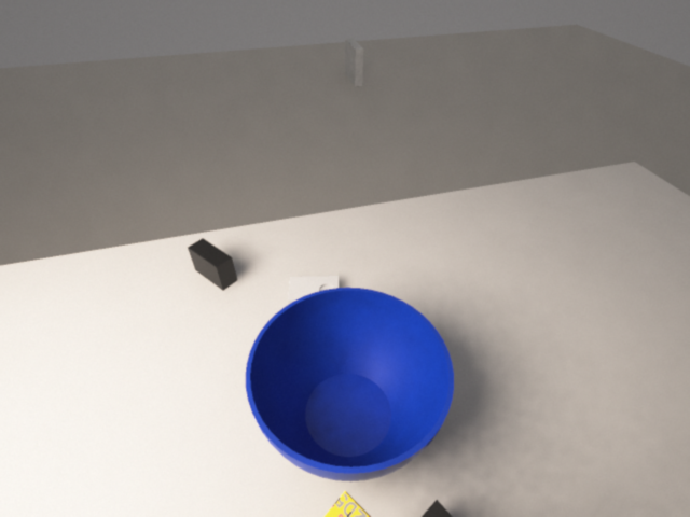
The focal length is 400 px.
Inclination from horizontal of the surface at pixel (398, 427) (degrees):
50°
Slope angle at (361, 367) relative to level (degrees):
49°
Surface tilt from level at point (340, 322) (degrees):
68°
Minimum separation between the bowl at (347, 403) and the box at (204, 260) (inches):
6 inches
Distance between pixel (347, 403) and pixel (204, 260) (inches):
11 inches
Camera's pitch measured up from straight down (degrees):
47°
